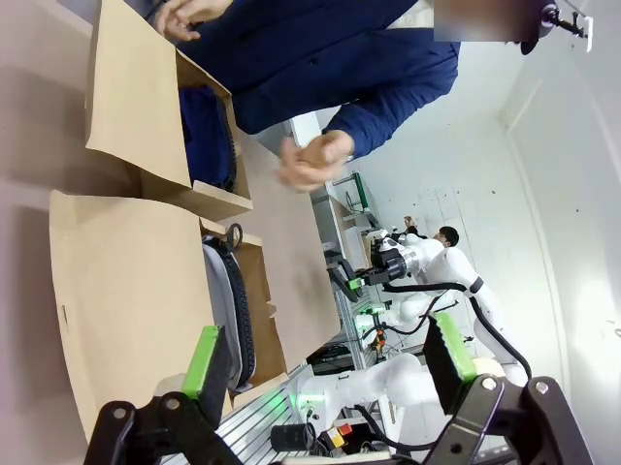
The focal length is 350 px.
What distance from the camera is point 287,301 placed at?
33.11 inches

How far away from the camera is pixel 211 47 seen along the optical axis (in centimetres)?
62.9

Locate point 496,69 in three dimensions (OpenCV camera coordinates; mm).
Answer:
(1803, -1636, 2810)

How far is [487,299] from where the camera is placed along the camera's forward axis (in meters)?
0.90

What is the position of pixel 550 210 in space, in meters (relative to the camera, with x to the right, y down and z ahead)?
(2.425, -0.273, 2.974)

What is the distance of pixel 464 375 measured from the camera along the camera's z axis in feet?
0.33

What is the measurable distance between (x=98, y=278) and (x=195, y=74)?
0.41 meters

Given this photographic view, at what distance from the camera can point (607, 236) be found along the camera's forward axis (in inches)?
84.79

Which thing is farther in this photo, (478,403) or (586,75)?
(586,75)

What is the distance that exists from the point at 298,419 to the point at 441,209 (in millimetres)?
3079

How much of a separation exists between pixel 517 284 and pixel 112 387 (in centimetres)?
374.9

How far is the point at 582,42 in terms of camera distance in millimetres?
1829

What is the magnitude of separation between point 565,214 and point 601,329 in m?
1.15

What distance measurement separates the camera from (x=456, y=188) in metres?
3.55

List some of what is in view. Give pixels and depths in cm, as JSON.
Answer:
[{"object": "grey pouch", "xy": [224, 310], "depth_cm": 44.6}]

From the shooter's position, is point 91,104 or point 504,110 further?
point 504,110

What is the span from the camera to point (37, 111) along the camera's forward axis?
0.29m

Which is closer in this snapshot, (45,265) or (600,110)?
(45,265)
